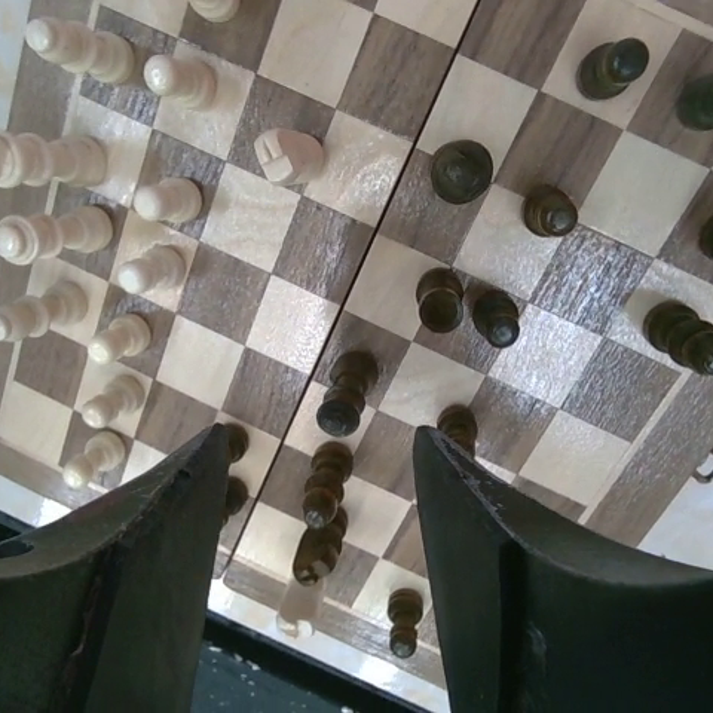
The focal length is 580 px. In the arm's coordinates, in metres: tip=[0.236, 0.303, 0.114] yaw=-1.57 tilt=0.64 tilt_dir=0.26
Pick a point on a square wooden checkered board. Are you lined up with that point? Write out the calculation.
Square wooden checkered board: pixel (594, 424)
Going straight down, the gripper lands at: (342, 398)
Error right in the picture ≈ 0.088 m
Error up in the picture ≈ -0.018 m
Picture right, in the arm's axes = (cos(yaw), sin(yaw)) = (cos(-1.57), sin(-1.57)) = (0.001, -1.000)
Picture up, in the arm's axes = (-sin(yaw), cos(yaw)) = (1.000, 0.001)
Move = error right × picture right + error up × picture up = 0.088 × (0.001, -1.000) + (-0.018) × (1.000, 0.001) = (-0.018, -0.088) m
Target = tip + move = (0.236, 0.303) + (-0.018, -0.088) = (0.218, 0.215) m
Length of the move = √((-0.018)² + (-0.088)²) = 0.090 m
Lined up (within 0.02 m)? 0.090 ≥ 0.02, so no
